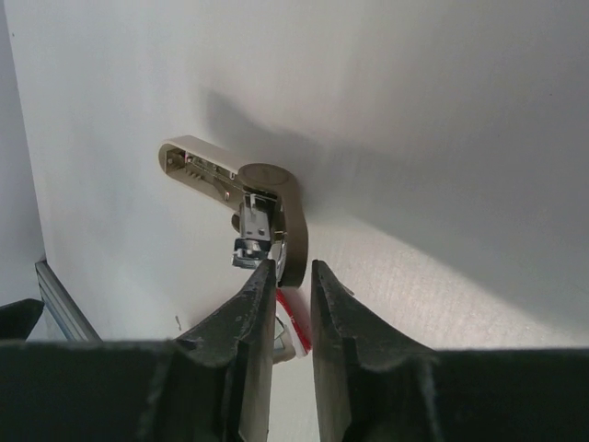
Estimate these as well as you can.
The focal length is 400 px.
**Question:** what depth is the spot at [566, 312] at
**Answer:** Looks like 11.7 centimetres.

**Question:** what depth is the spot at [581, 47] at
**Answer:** Looks like 10.0 centimetres.

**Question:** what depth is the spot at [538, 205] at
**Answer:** Looks like 11.6 centimetres.

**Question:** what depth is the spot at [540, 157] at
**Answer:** Looks like 11.2 centimetres.

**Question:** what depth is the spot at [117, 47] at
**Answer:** Looks like 28.1 centimetres.

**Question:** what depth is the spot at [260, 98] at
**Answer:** Looks like 18.9 centimetres.

